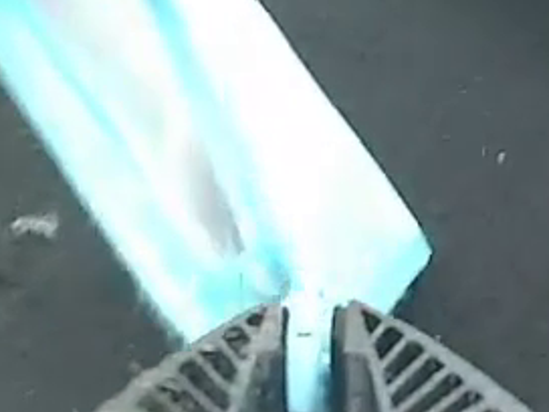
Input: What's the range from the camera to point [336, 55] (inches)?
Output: 15.0 inches
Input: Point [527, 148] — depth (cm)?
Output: 37.4 centimetres
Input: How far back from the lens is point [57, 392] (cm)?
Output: 30.5 centimetres
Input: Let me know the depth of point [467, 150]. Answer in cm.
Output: 36.9 centimetres
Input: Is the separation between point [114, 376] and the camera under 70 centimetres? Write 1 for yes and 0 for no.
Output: 1
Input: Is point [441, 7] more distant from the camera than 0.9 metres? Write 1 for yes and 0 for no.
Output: 0
